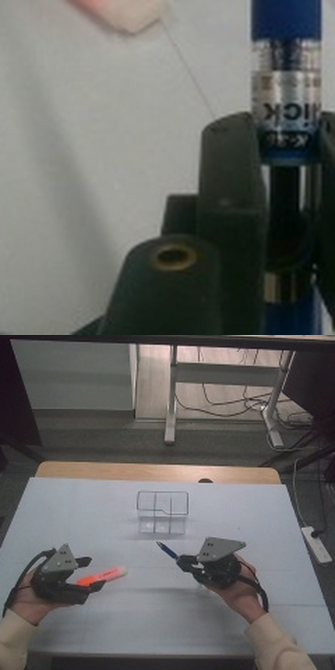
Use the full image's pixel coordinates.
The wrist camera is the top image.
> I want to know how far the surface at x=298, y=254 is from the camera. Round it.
about 10 centimeters
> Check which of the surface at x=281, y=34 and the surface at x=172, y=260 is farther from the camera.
the surface at x=281, y=34
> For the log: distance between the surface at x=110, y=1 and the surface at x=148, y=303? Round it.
about 20 centimeters
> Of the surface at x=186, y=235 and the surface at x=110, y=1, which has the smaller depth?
the surface at x=186, y=235
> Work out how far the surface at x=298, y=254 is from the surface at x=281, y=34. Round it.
about 4 centimeters
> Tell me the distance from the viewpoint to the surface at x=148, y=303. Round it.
about 6 centimeters
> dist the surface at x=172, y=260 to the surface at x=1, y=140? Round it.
about 15 centimeters
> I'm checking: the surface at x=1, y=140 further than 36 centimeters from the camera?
no
